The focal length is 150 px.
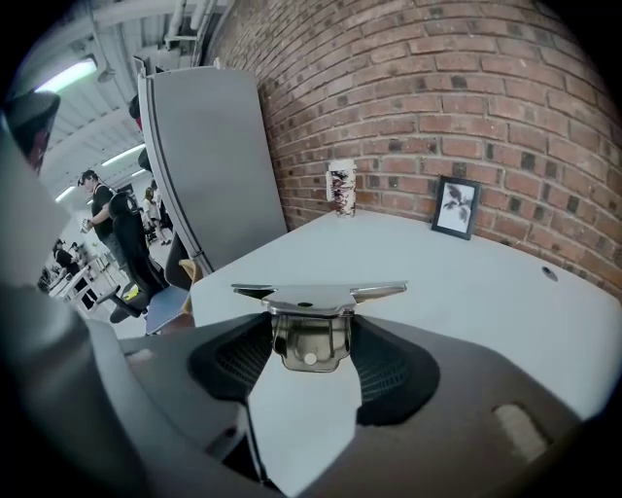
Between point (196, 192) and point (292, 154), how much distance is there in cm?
46.4

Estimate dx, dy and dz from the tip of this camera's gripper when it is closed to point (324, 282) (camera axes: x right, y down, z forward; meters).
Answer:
(0.030, 0.014, 0.149)

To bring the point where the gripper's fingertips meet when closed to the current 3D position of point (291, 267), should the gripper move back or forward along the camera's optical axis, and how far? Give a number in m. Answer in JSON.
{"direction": "forward", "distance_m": 0.199}

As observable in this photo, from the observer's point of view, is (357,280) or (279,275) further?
(279,275)

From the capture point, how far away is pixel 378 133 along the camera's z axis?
1.178 ft

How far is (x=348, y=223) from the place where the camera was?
452mm

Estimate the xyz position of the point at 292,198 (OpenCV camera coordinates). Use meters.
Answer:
(-0.111, -0.263, 0.821)

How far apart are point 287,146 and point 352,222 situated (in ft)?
1.722

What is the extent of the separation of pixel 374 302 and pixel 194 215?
690 mm

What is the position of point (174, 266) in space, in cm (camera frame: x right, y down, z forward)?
(-61.7, 9.6, 52.1)

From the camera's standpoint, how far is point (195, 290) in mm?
278

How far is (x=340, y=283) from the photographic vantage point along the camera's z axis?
0.248 m

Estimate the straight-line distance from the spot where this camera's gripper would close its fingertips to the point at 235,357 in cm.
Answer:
5.9

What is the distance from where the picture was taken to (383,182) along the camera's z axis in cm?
42.9

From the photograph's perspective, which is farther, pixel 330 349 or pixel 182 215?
pixel 182 215

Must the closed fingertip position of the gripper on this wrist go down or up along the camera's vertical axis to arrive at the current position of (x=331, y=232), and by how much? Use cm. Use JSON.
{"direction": "up", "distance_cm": 8.6}

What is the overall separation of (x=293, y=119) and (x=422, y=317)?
0.793 meters

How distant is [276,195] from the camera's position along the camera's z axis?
771mm

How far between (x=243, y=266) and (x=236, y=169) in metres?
0.494

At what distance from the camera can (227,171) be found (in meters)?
0.560

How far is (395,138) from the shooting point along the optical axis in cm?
33.5

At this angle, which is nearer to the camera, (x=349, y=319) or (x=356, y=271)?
(x=349, y=319)

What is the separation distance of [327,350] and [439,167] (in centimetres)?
47.5

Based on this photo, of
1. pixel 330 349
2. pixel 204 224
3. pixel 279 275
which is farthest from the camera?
pixel 204 224

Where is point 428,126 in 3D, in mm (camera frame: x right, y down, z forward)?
(301, -303, 258)

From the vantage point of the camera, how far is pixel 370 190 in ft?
1.555

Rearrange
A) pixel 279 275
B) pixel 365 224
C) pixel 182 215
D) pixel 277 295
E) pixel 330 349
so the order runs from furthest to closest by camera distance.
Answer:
pixel 182 215 → pixel 365 224 → pixel 279 275 → pixel 277 295 → pixel 330 349
